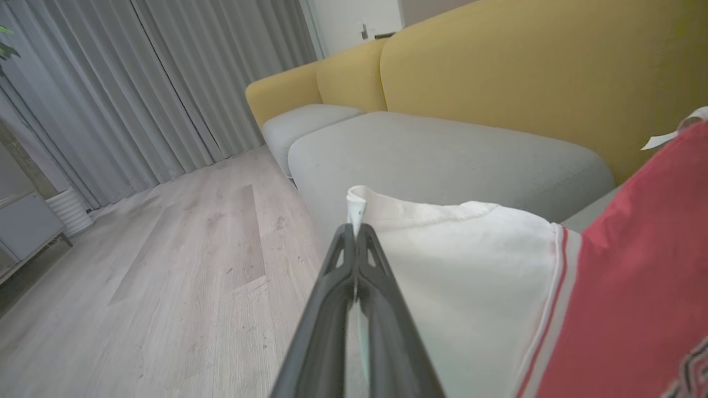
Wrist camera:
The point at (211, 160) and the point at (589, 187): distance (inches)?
About 132.9 in

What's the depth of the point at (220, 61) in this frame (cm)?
About 279.0 cm

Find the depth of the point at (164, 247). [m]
About 1.518 m

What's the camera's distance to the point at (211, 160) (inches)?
About 121.7 in

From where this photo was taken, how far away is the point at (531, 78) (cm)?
About 66.7 cm

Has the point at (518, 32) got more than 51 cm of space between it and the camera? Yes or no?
Yes

